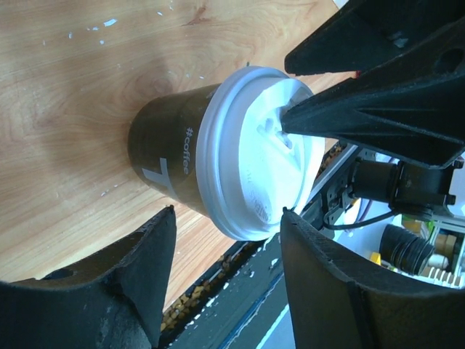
Approach-axis distance from fingertips to the cup seen at <215, 154>, please.
11 mm
Is the gripper's aim off the cup seen at <215, 154> by no more than 10 mm?
A. No
B. Yes
A
how far is the white lid seen at <258, 163> off the gripper centerline, left or right?
14 mm right
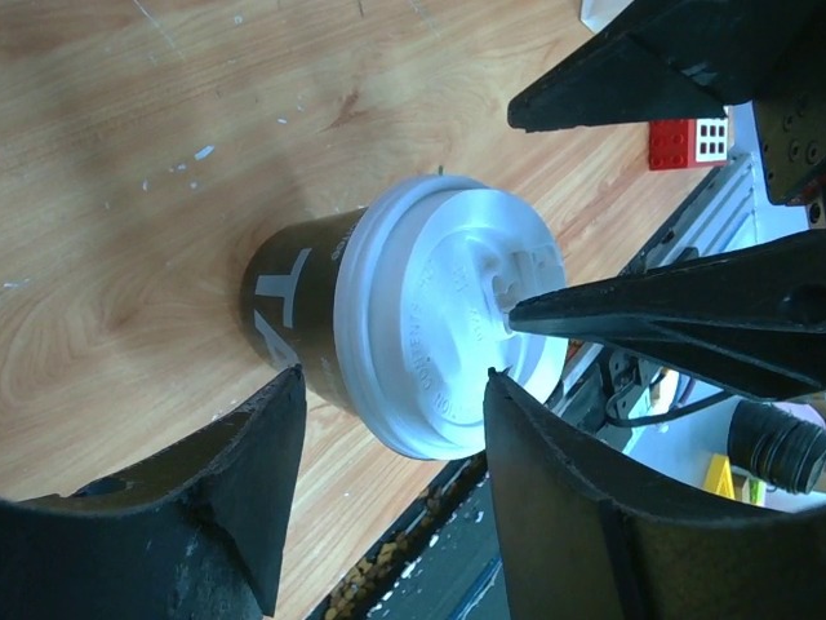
Approach-axis distance from fingertips to the white lid seen at <452, 252>, please.
A. 34 mm
B. 49 mm
A
Is the gripper's aim off the white lid seen at <452, 252> by no more than 48 mm?
A. Yes
B. No
A
